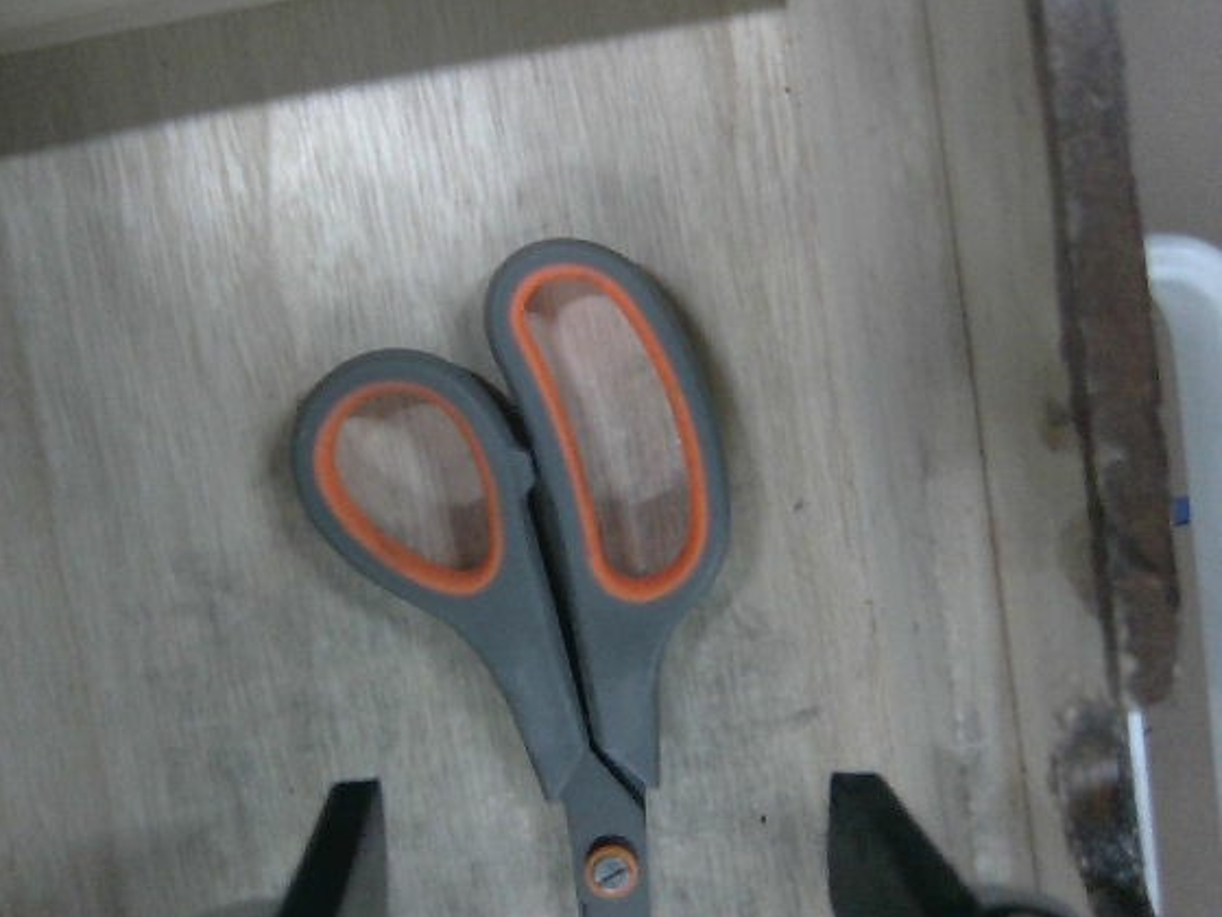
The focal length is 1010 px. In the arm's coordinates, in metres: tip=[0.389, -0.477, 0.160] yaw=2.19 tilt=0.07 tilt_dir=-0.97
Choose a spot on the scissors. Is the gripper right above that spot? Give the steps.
Scissors: pixel (570, 623)
Where the gripper would land: (605, 742)
Error right in the picture ≈ -0.007 m
Error up in the picture ≈ 0.023 m
Picture right, in the arm's axes = (cos(yaw), sin(yaw)) = (cos(2.19), sin(2.19)) = (-0.580, 0.814)
Picture up, in the arm's axes = (-sin(yaw), cos(yaw)) = (-0.814, -0.580)
Move = error right * picture right + error up * picture up = -0.007 * (-0.580, 0.814) + 0.023 * (-0.814, -0.580) = (-0.015, -0.019) m
Target = tip + move = (0.389, -0.477) + (-0.015, -0.019) = (0.374, -0.496) m
Distance to move = sqrt((-0.015)^2 + (-0.019)^2) = 0.024 m
Lined up (within 0.02 m)? 0.024 >= 0.02, so no
